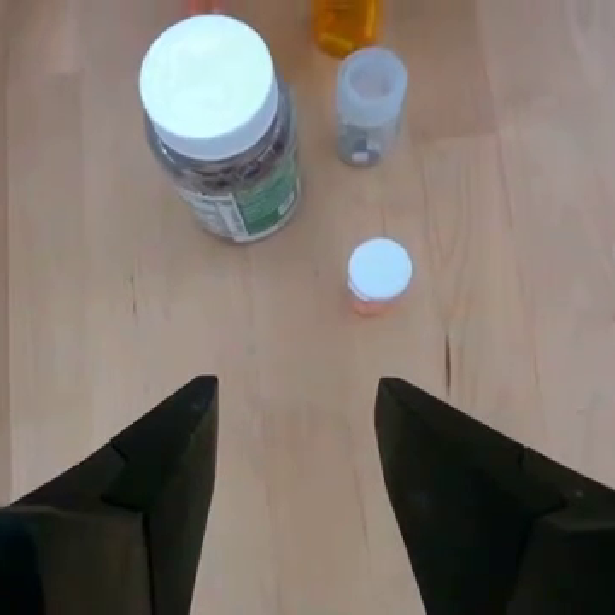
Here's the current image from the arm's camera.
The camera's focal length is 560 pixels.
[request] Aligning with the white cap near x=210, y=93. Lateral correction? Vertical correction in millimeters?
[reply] left: 24 mm; up: 62 mm
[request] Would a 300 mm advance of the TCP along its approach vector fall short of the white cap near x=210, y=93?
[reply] no
